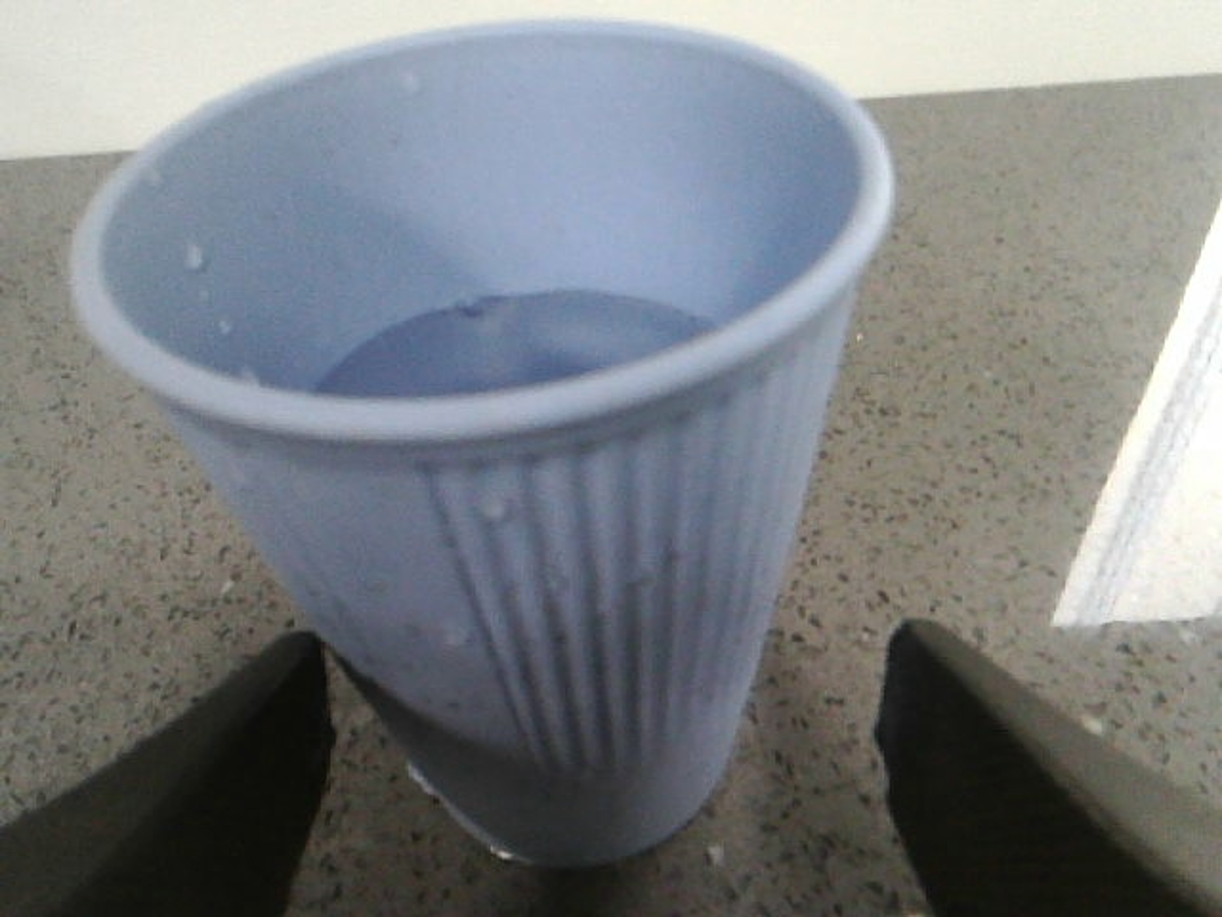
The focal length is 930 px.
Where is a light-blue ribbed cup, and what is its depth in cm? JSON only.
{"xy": [541, 568], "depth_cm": 7.9}
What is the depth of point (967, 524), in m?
0.198
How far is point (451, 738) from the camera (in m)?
0.105
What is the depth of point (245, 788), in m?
0.088
